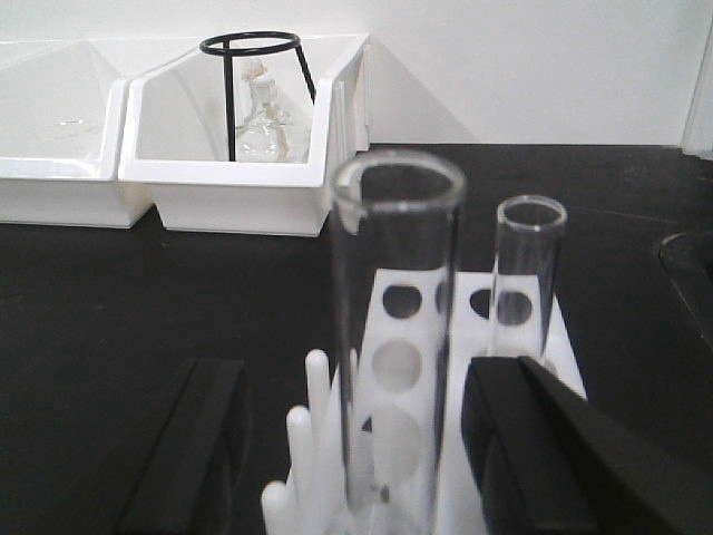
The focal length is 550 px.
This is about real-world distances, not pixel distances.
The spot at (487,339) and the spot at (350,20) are 0.456 metres apart.
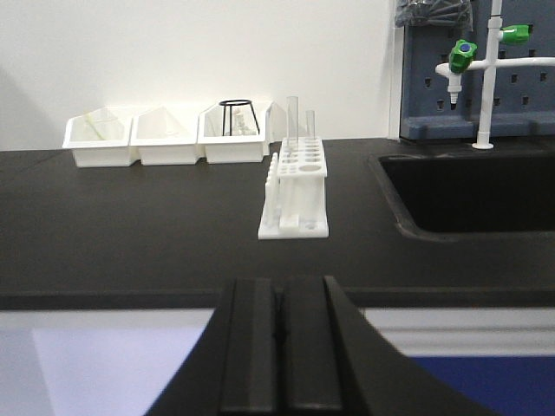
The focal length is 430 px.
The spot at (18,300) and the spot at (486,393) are 0.579 metres apart.
